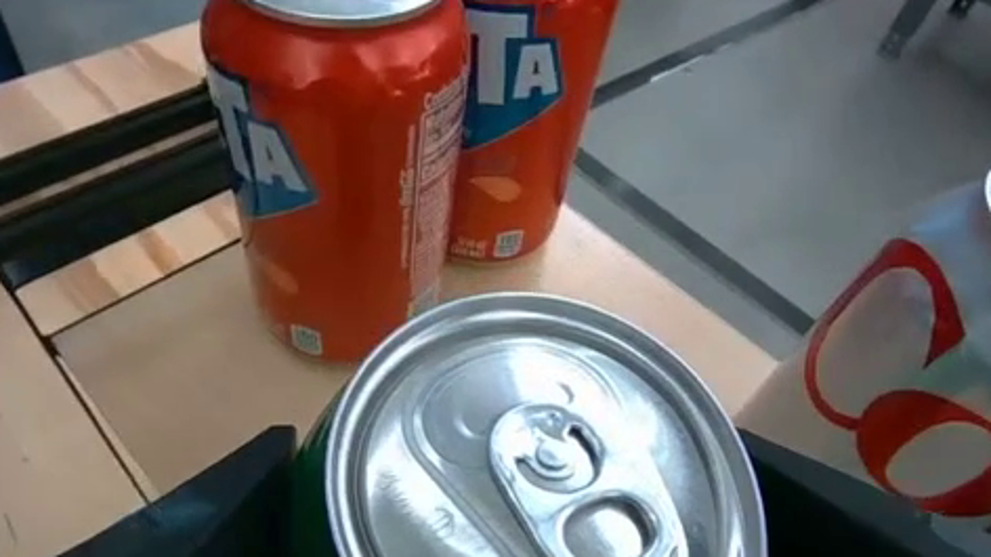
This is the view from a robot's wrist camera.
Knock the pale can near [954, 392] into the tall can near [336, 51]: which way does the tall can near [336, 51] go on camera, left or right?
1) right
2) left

2

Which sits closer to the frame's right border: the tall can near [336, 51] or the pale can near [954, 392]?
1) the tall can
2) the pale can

2

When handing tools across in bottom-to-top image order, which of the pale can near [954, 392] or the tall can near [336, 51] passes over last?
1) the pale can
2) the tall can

2

